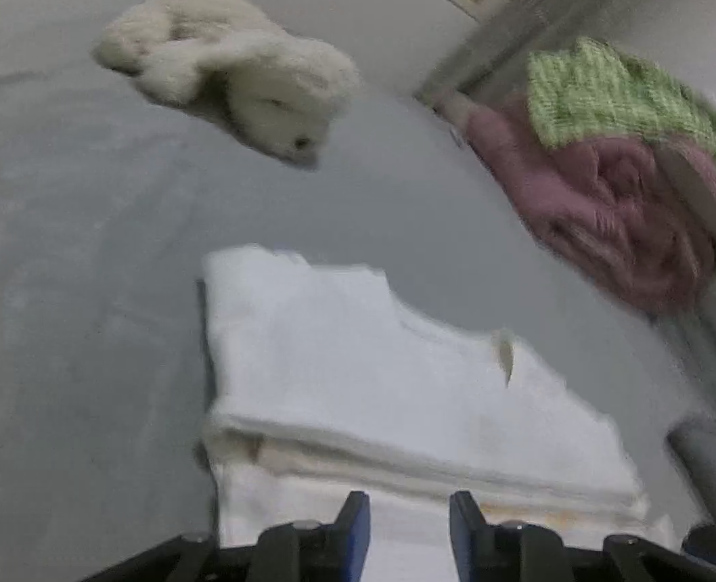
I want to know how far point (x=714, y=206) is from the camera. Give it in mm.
Close to 903mm.
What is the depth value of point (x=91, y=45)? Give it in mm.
Estimated at 408mm.
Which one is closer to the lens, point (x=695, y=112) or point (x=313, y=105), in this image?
I'd say point (x=313, y=105).
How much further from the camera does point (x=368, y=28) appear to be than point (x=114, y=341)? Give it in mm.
Depth difference is 1983mm.
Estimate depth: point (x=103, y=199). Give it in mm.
Roughly 249mm.
